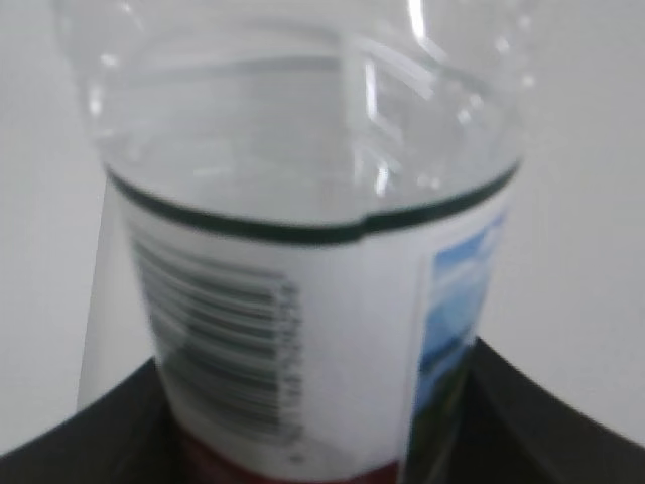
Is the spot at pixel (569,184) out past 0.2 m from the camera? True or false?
True.
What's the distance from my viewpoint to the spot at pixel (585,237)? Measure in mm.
318 mm.
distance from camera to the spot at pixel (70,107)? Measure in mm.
448 mm.
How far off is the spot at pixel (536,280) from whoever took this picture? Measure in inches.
12.8 in.
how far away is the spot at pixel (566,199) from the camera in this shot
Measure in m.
0.322 m.
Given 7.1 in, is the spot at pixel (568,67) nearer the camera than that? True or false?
False.
